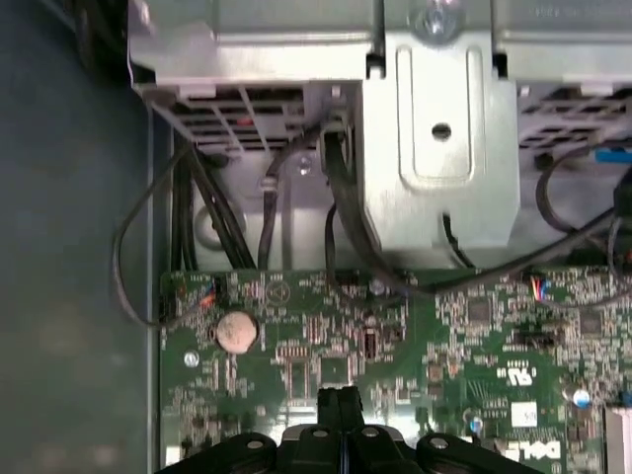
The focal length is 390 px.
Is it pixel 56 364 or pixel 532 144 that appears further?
pixel 532 144

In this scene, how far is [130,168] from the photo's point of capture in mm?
175

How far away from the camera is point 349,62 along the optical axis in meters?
0.124

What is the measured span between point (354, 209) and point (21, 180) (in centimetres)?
9.9

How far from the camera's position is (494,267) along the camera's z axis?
0.196 meters

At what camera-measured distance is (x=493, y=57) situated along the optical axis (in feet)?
0.414

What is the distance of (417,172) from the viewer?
0.121m

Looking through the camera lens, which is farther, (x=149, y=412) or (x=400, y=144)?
(x=149, y=412)

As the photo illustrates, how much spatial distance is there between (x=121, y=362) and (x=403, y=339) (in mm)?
133

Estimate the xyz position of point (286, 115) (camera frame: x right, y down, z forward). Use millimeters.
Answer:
(-11, -51, 156)

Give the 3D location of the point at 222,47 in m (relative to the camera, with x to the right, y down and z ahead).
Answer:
(-0.029, -0.062, 0.124)

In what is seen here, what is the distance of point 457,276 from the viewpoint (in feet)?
0.661

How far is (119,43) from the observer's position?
0.431ft

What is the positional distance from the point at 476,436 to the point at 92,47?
0.235 meters

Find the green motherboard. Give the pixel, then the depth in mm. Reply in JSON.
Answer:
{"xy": [474, 336], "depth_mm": 201}

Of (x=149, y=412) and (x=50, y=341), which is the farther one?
(x=149, y=412)

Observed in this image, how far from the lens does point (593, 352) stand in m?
0.201

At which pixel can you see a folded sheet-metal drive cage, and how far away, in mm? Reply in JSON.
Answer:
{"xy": [439, 147], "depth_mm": 121}

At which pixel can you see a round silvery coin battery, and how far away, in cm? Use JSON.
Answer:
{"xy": [237, 330], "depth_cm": 19.4}

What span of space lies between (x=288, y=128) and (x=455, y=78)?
75 millimetres
